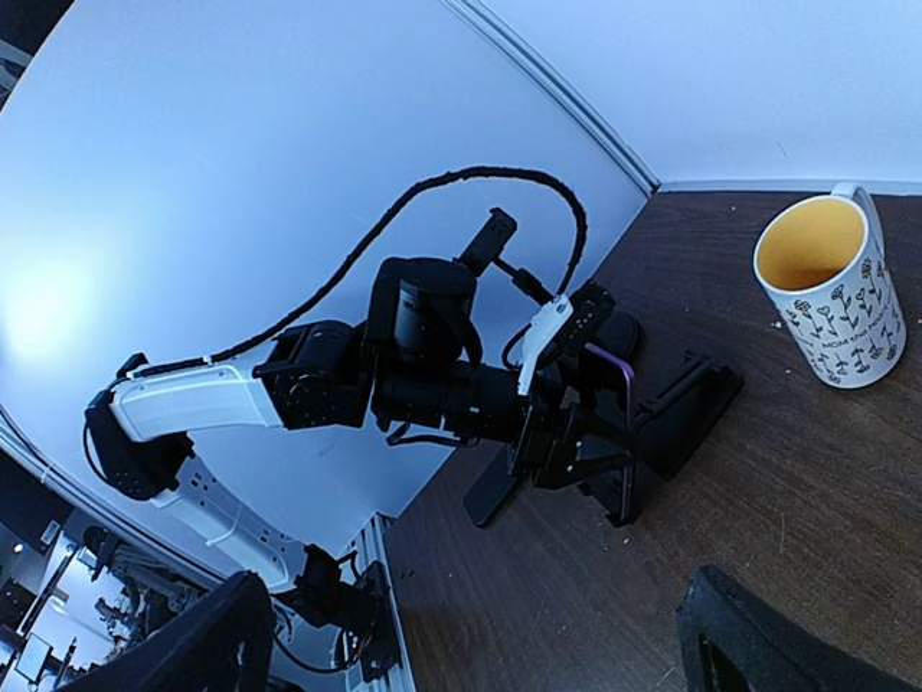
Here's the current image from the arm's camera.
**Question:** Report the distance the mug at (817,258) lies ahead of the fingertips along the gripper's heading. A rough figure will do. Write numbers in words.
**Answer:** Twenty-three centimetres

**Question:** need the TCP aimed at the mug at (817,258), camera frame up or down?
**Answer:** Up

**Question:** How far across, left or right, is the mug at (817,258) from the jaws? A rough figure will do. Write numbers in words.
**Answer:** Right by twenty-five centimetres

